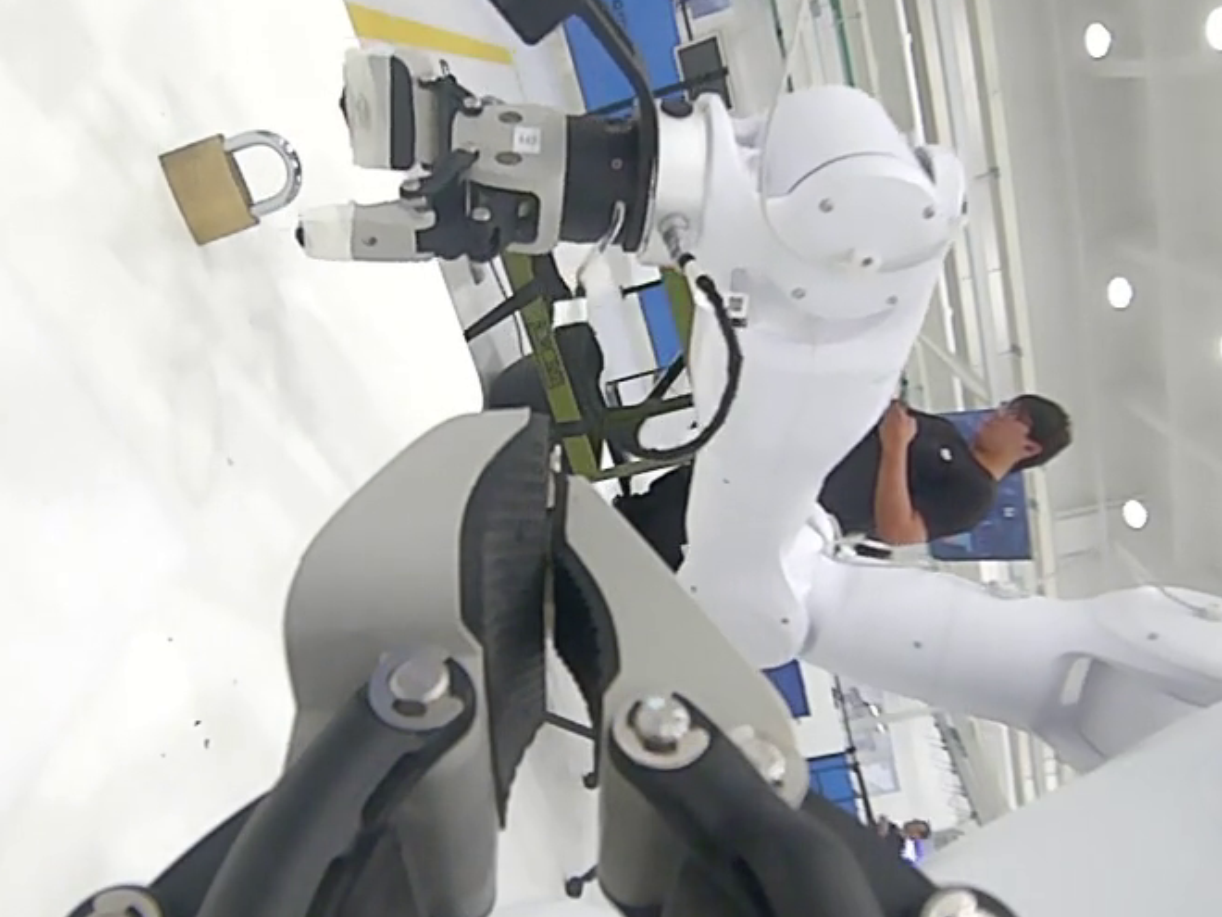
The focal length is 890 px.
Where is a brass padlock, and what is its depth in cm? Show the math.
Position in the image: (215, 200)
Opposite edges: (219, 136), (253, 224)
Span in pixels = √((253 - 219)² + (224 - 136)²) = 94 px
Real span ≈ 4.2 cm
Depth = focal length × real span / span in pixels = 890 × 4.2 / 94 = 39.8 cm
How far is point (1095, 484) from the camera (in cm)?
548.2
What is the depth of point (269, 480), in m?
0.450
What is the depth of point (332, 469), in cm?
51.5
